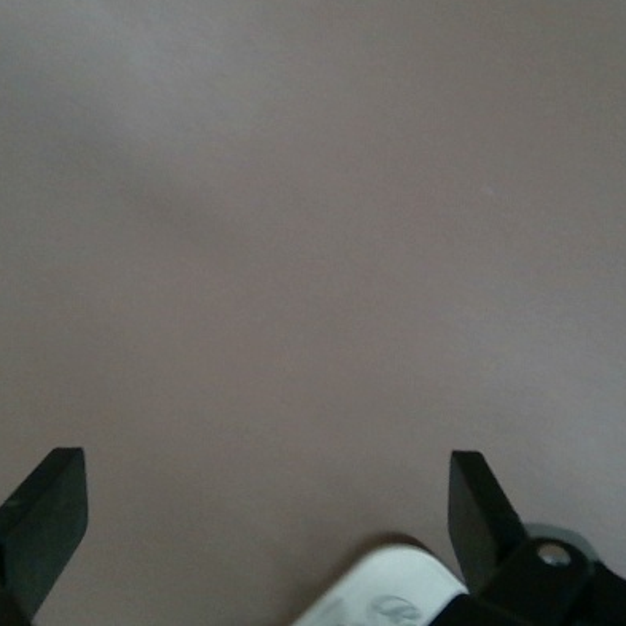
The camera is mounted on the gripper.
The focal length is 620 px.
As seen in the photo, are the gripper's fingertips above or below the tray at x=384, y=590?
above

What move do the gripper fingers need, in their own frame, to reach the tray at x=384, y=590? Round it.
2in right; 7in down; 9in forward

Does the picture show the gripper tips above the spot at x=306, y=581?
yes

